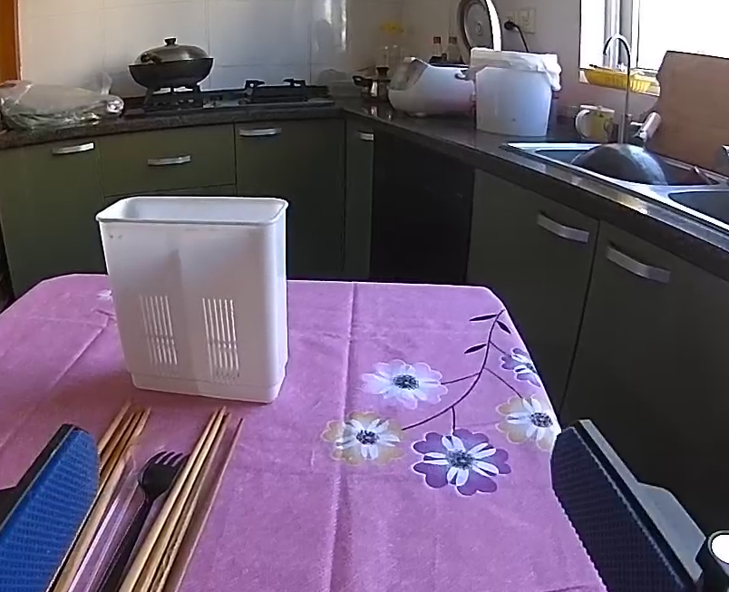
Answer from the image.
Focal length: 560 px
I want the depth gap: how far behind the spot at pixel [535, 148] is the spot at pixel [123, 185], in m?
0.57
quick q: the spot at pixel [209, 528] farther from cam than the spot at pixel [614, 246]?
No.
Please report the distance between the lens and the spot at pixel [389, 487]. Answer in m.
0.37
Camera distance of the spot at pixel [387, 215], in m?
1.71
The spot at pixel [389, 487] from the spot at pixel [614, 246], distance, in m?
0.61
what depth is the spot at pixel [292, 103] at
Answer in m.
1.92
Straight-line distance, the spot at pixel [292, 103] to the spot at pixel [123, 185], in m?
0.67
